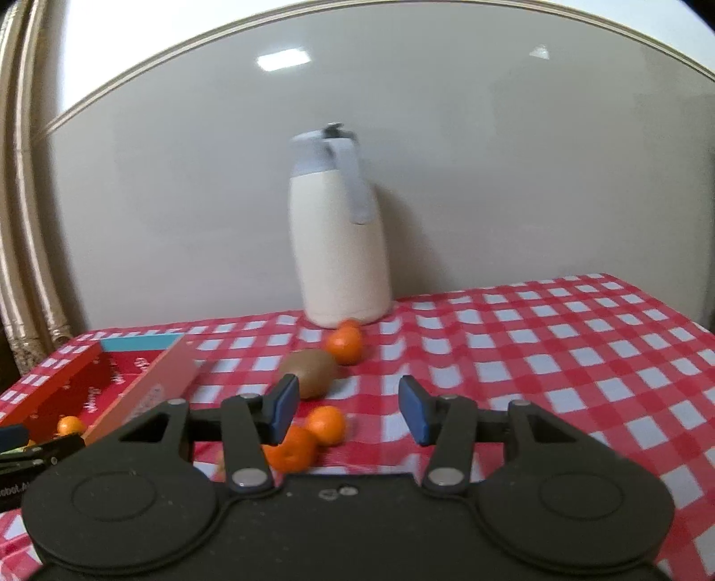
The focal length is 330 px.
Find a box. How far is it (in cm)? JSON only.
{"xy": [112, 380], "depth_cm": 38.2}
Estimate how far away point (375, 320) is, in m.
0.459
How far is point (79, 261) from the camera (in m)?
0.614
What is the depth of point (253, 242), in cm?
56.9
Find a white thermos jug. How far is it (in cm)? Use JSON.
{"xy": [336, 225], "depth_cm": 40.7}
